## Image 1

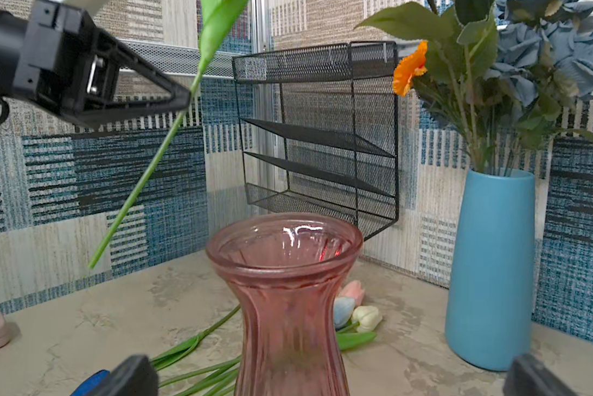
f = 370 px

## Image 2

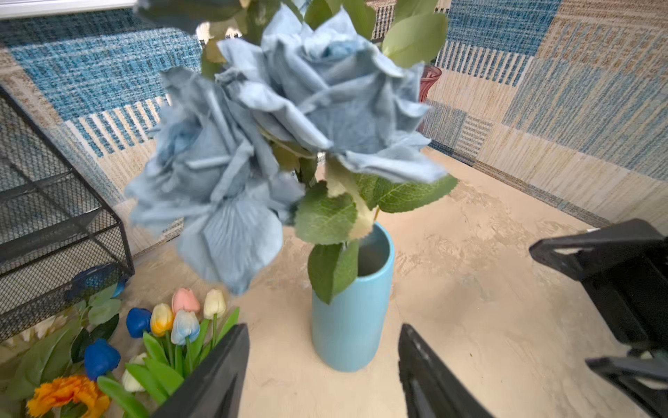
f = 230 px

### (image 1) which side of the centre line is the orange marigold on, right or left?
Right

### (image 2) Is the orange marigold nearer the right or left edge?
Left

